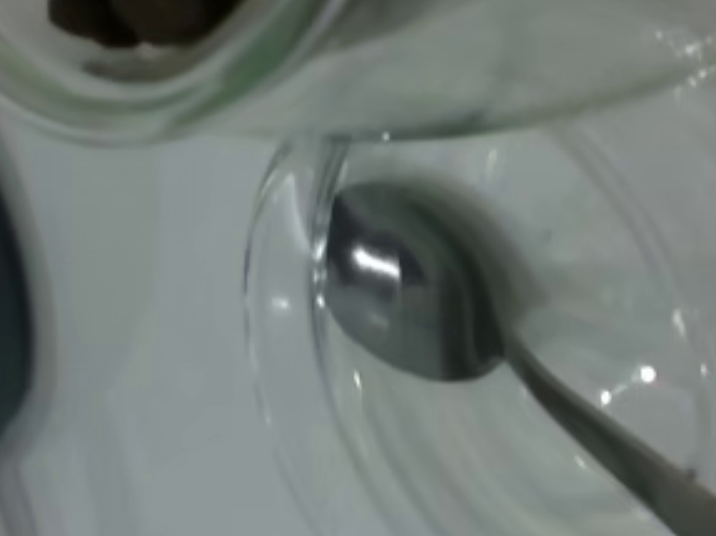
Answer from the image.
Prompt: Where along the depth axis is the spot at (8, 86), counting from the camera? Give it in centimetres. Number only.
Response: 12.9

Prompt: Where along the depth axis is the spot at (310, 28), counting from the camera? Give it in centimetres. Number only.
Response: 10.0

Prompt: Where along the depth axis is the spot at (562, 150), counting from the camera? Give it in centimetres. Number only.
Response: 18.5

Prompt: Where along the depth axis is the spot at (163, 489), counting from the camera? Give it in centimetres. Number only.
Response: 27.3

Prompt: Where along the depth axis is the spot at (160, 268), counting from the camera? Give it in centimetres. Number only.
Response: 25.7

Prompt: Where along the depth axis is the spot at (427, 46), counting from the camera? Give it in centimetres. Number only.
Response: 19.6

